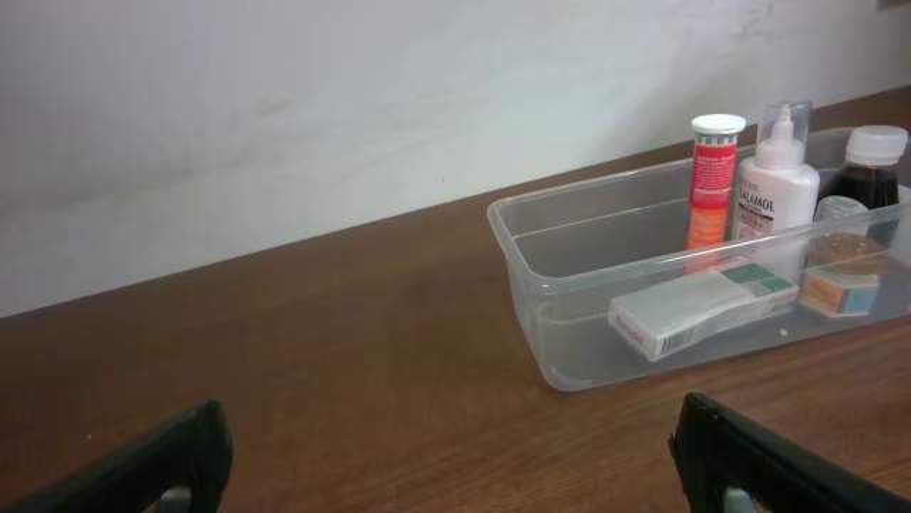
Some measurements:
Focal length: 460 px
claw tip to the container at (590, 234) distance: 32.8 cm
